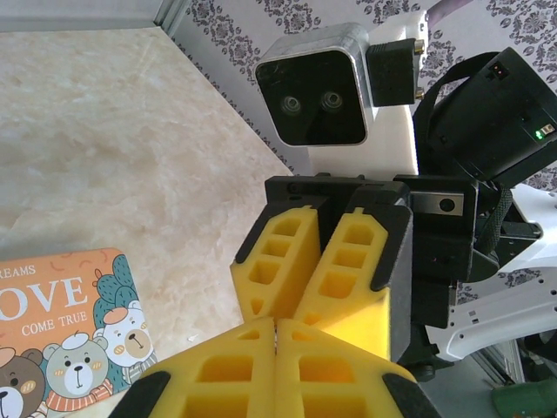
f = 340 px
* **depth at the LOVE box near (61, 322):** 276 millimetres
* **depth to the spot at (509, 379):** 811 millimetres
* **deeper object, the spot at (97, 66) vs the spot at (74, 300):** The spot at (97, 66)
